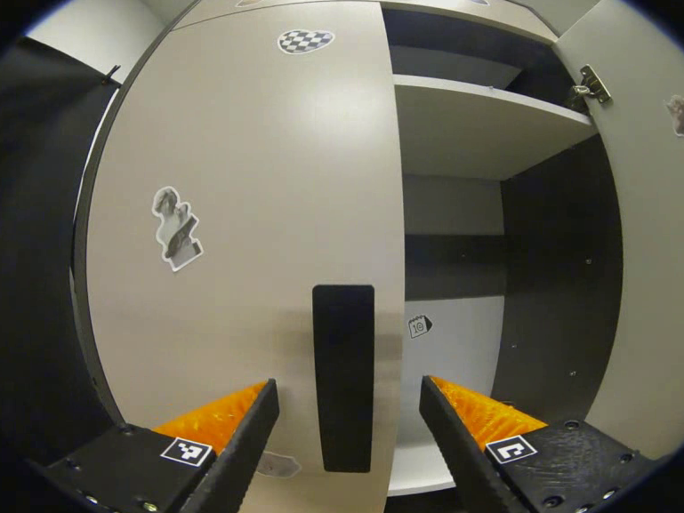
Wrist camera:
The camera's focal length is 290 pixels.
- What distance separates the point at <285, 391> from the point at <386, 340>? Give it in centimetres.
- Close to 7.5 cm.
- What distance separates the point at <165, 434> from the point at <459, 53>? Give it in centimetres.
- Close to 49.6 cm.
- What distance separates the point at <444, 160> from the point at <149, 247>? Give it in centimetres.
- Close to 38.3 cm.
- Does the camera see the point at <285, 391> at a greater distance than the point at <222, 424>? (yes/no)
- yes
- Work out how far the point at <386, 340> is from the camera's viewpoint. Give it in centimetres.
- It's roughly 16.3 cm from the lens.
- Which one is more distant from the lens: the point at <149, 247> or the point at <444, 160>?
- The point at <444, 160>.
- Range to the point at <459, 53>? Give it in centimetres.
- Its depth is about 27.2 cm.
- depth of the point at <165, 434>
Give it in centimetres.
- 7.1 cm.
